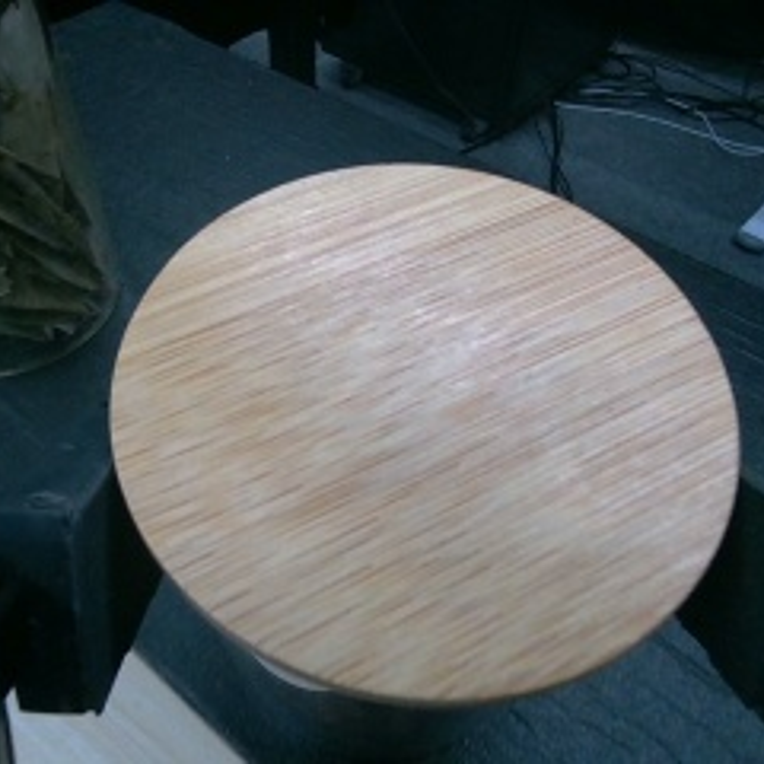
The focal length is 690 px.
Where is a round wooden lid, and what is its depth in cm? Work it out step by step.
Pixel: (428, 444)
Endpoints: (113, 436), (736, 436)
Span in pixels = 736 - 113 = 623 px
Physical span ≈ 5.5 cm
Distance = focal length × physical span / span in pixels = 690 × 5.5 / 623 = 6.1 cm
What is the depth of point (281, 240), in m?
0.07
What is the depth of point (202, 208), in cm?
23.6
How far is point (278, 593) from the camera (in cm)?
5.3
